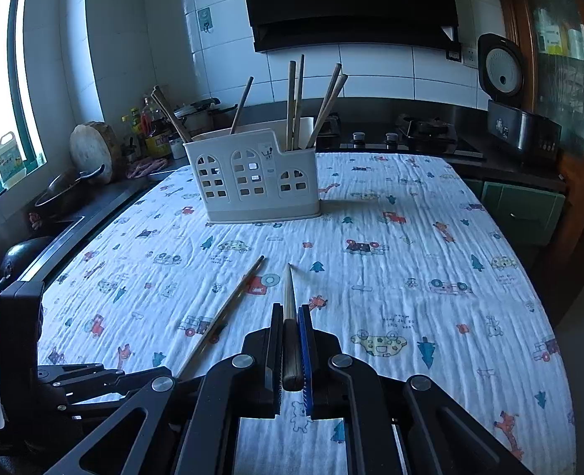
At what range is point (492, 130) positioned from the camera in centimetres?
70.5

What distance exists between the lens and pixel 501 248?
0.923 feet

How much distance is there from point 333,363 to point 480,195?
80.0cm

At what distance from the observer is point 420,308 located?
0.756ft

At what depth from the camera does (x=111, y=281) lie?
12.99 inches

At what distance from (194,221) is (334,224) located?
0.816ft

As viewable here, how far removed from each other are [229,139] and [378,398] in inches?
13.64

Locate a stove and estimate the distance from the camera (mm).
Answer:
[409, 139], 785 mm

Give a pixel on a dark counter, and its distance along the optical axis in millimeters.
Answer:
(95, 199), 757 millimeters

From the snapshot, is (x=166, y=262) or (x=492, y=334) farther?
(x=166, y=262)

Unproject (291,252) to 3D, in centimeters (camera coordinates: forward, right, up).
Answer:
(33.2, -0.1, -2.0)

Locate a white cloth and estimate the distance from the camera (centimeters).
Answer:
(413, 281), 26.4 centimeters

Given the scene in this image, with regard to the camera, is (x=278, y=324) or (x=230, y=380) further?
(x=278, y=324)

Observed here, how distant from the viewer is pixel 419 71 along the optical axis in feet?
2.859

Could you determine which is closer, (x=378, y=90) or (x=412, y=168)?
(x=412, y=168)

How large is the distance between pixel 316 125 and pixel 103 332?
0.381m

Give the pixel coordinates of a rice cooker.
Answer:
(508, 101)

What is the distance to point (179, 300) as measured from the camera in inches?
11.16

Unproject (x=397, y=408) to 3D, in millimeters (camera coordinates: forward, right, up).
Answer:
(61, 33, -51)

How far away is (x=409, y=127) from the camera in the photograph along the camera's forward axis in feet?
2.549

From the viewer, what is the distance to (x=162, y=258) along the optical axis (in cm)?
36.0
